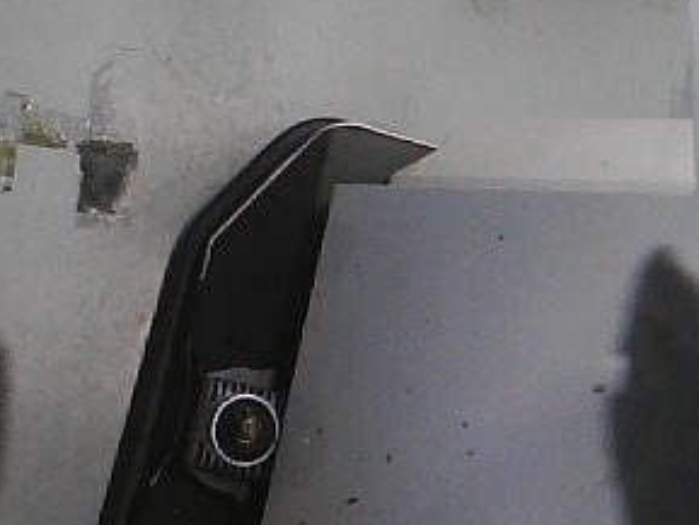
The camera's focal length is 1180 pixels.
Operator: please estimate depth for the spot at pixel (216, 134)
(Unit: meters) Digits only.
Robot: 1.057
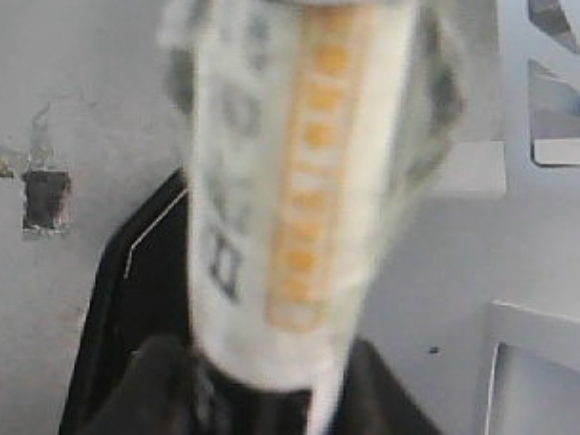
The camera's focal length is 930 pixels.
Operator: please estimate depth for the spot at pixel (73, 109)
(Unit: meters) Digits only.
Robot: 1.038
